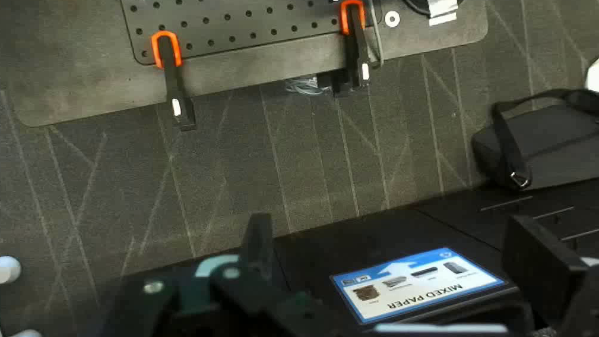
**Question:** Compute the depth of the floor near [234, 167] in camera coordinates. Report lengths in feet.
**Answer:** 4.3ft.

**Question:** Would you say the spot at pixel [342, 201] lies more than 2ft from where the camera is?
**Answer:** Yes.

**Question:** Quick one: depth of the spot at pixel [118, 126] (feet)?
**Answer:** 4.1ft.

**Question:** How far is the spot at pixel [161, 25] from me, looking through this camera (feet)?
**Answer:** 1.7ft.

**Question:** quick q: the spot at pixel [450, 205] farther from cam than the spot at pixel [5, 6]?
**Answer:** Yes.

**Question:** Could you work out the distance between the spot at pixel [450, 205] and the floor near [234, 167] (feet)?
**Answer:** 2.2ft.

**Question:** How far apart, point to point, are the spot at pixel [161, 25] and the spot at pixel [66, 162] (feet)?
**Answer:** 3.0ft.

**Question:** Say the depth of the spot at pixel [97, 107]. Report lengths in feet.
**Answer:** 1.7ft.

